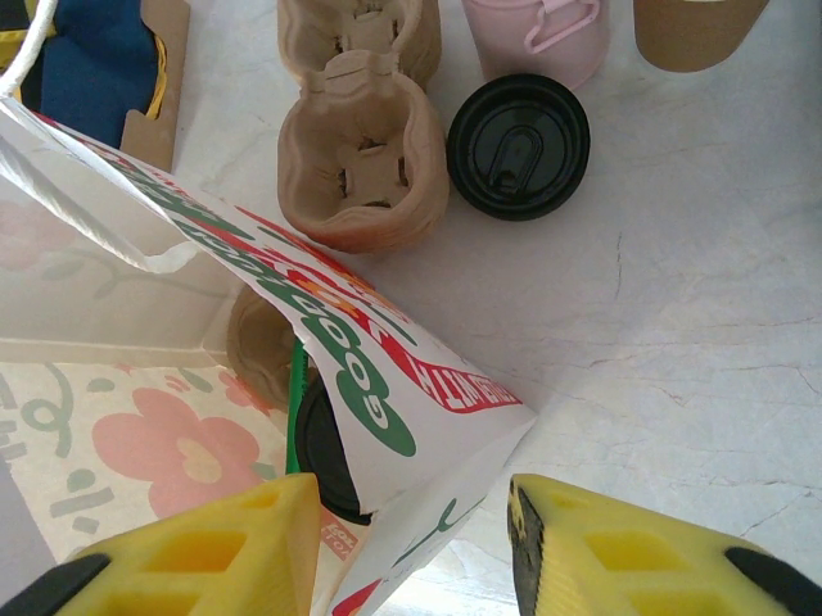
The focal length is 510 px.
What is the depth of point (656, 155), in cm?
33.4
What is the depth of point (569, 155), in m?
0.321
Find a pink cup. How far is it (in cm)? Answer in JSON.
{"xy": [555, 39], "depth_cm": 29.7}
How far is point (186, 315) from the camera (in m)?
0.339
